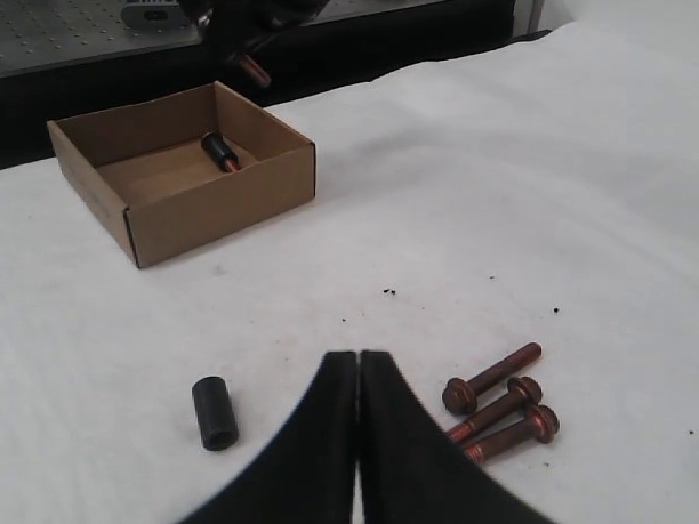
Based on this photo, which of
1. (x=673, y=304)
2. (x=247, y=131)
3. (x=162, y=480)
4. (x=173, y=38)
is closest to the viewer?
(x=162, y=480)

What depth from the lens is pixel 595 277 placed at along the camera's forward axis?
1.289 ft

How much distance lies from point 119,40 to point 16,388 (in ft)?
1.223

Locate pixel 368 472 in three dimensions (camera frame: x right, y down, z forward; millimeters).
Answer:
(3, 35, 97)

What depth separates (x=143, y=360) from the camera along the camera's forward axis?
0.323 m

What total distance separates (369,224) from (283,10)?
162mm

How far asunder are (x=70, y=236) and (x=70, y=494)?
0.198 metres

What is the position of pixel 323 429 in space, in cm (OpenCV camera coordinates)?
(-0.4, 2.5, 8.6)

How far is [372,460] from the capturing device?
9.0cm

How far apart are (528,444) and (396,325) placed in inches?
3.95

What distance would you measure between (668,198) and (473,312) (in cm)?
23.5

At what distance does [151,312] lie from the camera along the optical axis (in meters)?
0.351

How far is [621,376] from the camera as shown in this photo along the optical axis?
0.328 meters

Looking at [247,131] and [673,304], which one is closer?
[673,304]

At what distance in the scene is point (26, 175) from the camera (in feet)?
1.506

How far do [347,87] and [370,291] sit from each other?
1.084ft

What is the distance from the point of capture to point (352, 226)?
16.79 inches

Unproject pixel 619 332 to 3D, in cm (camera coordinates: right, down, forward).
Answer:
(16.8, 4.4, 35.4)

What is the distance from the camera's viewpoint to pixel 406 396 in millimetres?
96

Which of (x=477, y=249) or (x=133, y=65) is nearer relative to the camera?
(x=477, y=249)

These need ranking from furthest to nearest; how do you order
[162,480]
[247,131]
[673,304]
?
[247,131], [673,304], [162,480]

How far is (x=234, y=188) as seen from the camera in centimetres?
39.3
